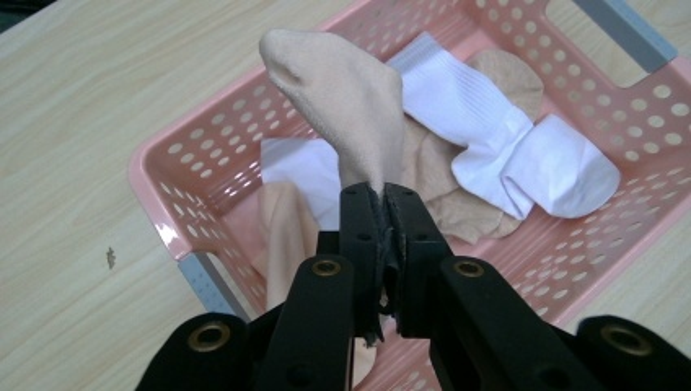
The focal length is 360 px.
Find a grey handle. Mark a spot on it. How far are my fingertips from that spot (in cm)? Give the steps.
Where the fingertips would meet: pixel (375, 219), depth ≈ 11.4 cm
Grey handle: pixel (214, 282), depth ≈ 17.7 cm
Ahead = object depth - fingertip depth = 17.7 - 11.4 = 6.3 cm
Right of the fingertips ≈ -7.6 cm
Down from the fingertips ≈ 3.6 cm
Distance = √(ahead² + right² + down²) = √(6.3² + (-7.6)² + 3.6²) = 10.5 cm
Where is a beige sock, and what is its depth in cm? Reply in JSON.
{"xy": [346, 105], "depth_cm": 12.3}
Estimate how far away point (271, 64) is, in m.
0.117
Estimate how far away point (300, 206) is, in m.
0.225
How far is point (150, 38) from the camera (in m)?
0.299
